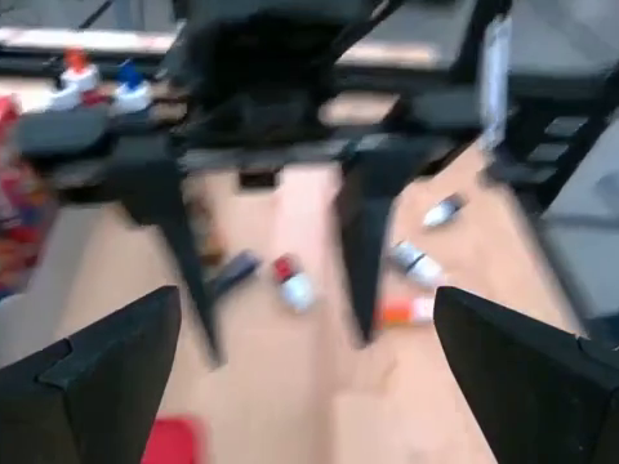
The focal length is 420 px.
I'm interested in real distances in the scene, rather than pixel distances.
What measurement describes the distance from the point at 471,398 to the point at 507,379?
0.015m

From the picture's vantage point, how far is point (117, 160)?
140mm

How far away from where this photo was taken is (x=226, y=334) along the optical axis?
312mm

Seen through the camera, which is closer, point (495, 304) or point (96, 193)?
point (495, 304)

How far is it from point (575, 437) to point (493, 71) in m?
0.556

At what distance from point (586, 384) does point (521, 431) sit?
0.020 m

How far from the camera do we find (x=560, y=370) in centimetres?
7.0

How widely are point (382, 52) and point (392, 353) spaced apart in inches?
21.31

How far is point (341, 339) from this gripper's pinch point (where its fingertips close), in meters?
0.220

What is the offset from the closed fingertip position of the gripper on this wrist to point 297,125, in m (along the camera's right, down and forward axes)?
(-0.006, -0.063, 0.060)

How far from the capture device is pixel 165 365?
3.69 inches

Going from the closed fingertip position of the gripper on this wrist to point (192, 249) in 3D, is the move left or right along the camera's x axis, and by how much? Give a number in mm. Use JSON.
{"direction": "left", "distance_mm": 43}

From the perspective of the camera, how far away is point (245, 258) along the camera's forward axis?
1.137 feet

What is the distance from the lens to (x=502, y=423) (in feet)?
0.278

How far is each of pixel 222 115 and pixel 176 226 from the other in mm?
48

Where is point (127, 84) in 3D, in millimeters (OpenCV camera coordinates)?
(-167, -135, 367)

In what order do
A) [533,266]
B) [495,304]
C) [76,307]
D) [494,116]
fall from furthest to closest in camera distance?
1. [494,116]
2. [533,266]
3. [76,307]
4. [495,304]

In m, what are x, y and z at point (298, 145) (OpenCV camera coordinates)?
(-0.005, -0.037, 0.177)

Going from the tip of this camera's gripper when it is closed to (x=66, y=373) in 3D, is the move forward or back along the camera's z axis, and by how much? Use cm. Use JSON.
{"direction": "back", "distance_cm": 5.0}

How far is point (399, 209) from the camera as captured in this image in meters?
0.431

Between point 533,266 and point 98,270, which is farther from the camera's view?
point 533,266

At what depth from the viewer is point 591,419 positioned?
0.065 metres

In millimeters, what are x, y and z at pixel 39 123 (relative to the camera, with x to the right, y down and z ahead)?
(-95, -38, 138)

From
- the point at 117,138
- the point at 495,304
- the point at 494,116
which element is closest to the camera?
the point at 495,304

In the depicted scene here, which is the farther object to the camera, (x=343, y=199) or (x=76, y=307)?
(x=76, y=307)

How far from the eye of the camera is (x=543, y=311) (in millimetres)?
359
